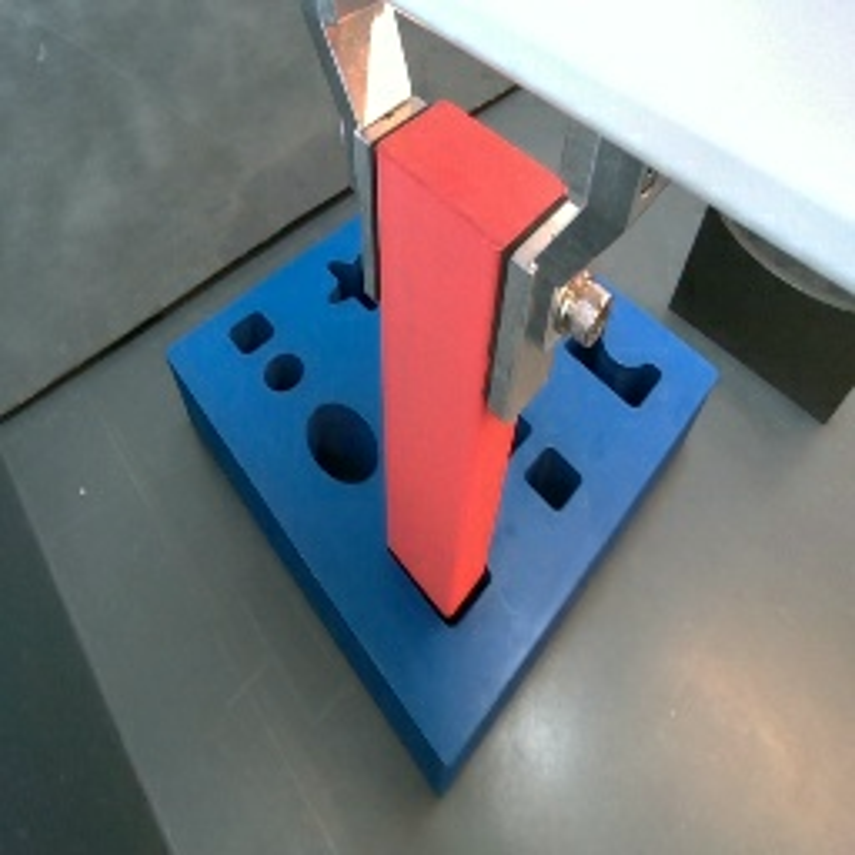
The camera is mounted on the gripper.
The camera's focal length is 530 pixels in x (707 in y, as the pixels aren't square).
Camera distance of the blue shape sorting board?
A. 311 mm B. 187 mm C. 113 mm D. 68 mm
A. 311 mm

